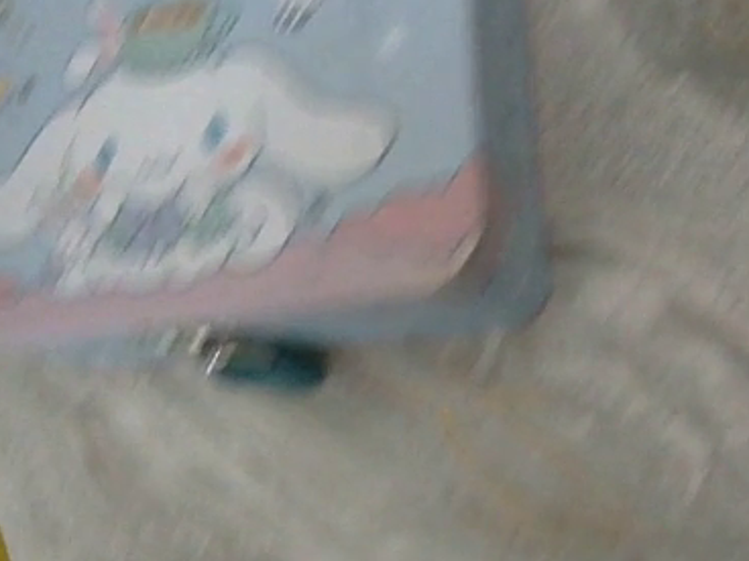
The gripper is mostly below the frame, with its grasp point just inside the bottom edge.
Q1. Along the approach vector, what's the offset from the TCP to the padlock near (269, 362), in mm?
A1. ~124 mm.

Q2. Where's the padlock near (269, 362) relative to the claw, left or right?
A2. Left.

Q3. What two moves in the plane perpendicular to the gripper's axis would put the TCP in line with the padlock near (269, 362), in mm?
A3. 35 mm left, 54 mm down.

